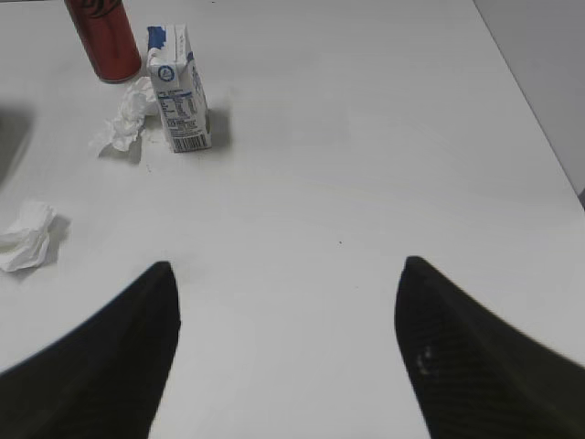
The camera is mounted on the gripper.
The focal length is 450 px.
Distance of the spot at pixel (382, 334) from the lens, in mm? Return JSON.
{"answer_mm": 337}
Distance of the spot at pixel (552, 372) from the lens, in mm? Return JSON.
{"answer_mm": 70}
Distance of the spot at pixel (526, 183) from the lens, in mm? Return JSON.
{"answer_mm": 422}
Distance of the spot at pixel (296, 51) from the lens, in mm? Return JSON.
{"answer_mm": 553}
